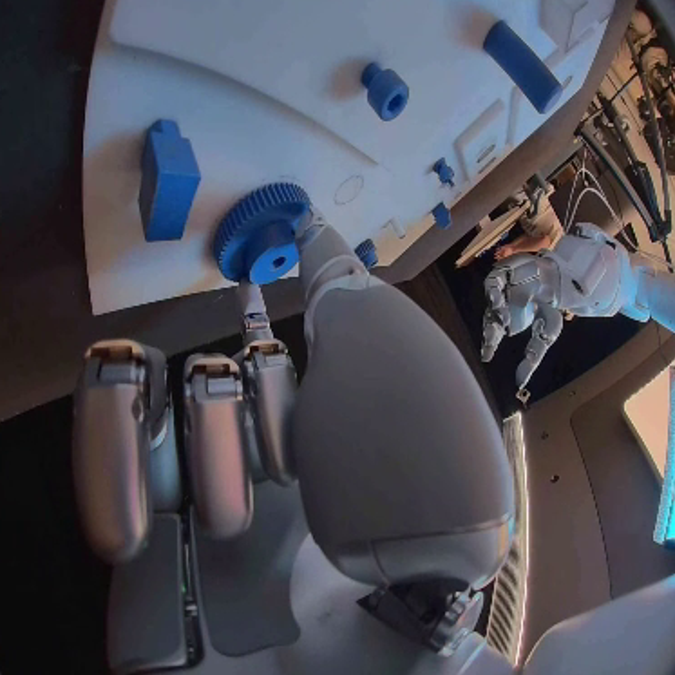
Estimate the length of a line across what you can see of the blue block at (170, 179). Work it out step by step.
True size ≈ 3.3 cm
Endpoints: (170, 120), (170, 239)
Apparent size = 239 − 120 = 119 px
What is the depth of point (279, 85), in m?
0.061
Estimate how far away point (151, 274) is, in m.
0.114
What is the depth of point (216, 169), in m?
0.087
